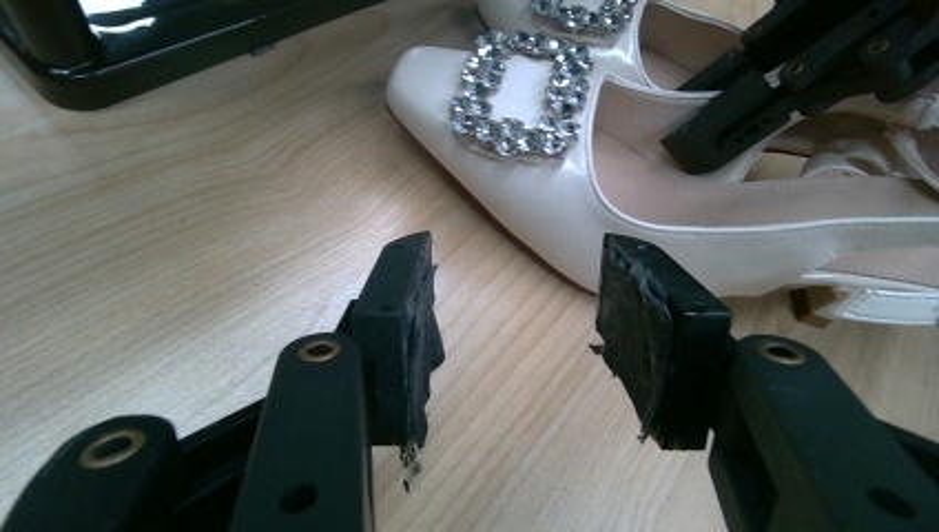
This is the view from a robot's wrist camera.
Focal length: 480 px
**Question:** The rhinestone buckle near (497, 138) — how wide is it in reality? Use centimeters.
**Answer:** 4.0 cm

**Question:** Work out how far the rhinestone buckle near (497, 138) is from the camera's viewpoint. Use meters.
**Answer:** 0.155 m

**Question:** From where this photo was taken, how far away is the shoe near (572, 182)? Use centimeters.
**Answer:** 15.1 cm

